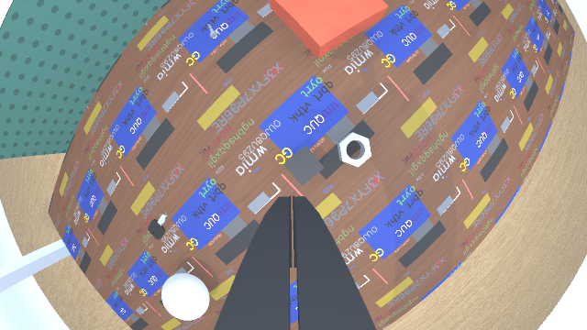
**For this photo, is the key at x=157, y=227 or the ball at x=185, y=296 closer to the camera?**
The ball sits closer.

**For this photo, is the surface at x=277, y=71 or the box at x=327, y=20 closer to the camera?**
The box at x=327, y=20 sits closer.

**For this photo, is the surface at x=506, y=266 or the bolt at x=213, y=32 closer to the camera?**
The bolt at x=213, y=32 sits closer.

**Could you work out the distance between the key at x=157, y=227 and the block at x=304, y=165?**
That's roughly 22.1cm.

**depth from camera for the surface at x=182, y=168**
The surface at x=182, y=168 sits about 25.4cm away.

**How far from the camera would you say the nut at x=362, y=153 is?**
I'd estimate 23.3cm.

